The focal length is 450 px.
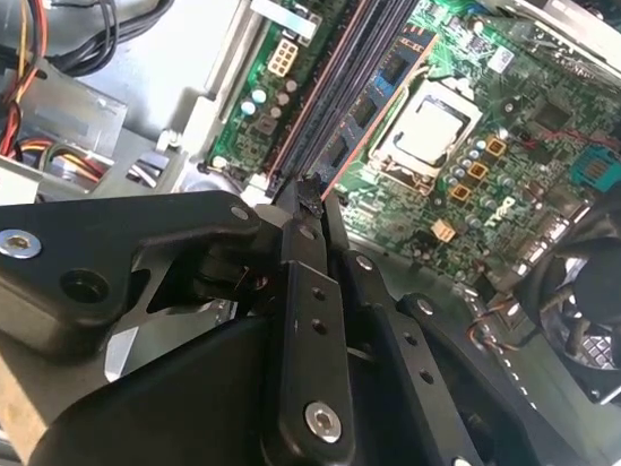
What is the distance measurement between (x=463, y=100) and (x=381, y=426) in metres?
0.248

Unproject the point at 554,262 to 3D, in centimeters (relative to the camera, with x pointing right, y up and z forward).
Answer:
(15.1, -1.9, 28.2)

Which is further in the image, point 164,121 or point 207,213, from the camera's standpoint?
point 164,121

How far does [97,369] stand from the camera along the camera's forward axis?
6.9 cm

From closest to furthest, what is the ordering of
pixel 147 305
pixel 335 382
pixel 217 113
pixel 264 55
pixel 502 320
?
pixel 335 382 < pixel 147 305 < pixel 264 55 < pixel 217 113 < pixel 502 320

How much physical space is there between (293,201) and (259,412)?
8.5 cm

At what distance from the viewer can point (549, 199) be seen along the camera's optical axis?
324mm

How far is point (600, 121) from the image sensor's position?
0.981 feet

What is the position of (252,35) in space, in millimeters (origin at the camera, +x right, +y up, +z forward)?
(-35, 119, 266)

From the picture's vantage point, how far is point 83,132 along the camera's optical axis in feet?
0.767

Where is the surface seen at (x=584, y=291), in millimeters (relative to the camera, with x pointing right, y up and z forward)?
(154, -33, 256)

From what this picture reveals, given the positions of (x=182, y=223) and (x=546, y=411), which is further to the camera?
(x=546, y=411)

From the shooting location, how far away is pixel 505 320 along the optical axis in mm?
322

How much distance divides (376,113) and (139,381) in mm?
118

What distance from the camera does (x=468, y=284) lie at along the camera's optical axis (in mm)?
359

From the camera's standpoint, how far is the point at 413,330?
0.097 meters

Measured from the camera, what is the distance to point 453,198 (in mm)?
319

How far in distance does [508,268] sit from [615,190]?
0.315 feet

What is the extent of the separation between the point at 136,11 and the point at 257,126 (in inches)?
3.86

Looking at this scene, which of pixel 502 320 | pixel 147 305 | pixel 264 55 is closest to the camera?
pixel 147 305

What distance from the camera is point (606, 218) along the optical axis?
26.2cm

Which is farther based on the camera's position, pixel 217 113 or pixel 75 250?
pixel 217 113

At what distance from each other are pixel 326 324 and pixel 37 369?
4.8 cm
